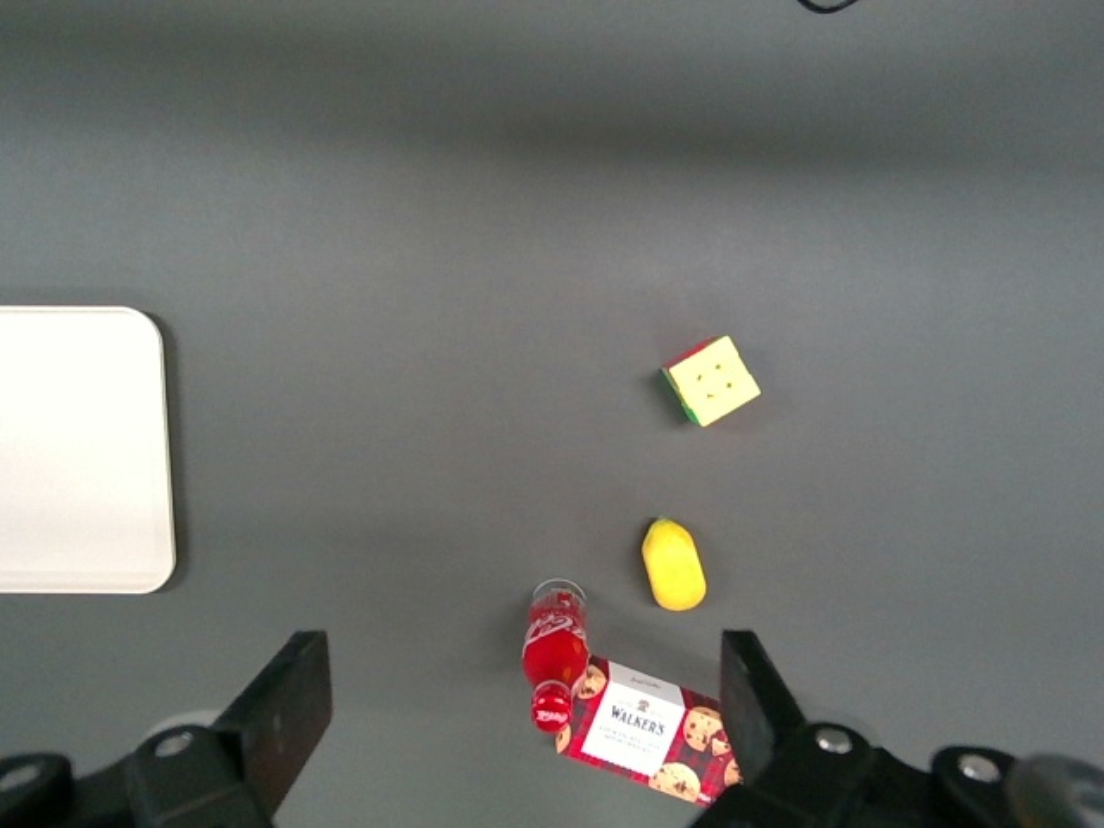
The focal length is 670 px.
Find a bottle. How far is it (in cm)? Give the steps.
Pixel: (554, 654)
Opposite edges: (523, 656), (589, 656)
Apparent size = 589 - 523 = 66 px
Real size ≈ 5.0 cm
Depth = focal length × real size / apparent size = 670 × 5.0 / 66 = 50.8 cm
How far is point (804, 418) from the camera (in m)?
0.607
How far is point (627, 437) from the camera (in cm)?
61.0
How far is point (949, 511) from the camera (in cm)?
61.6
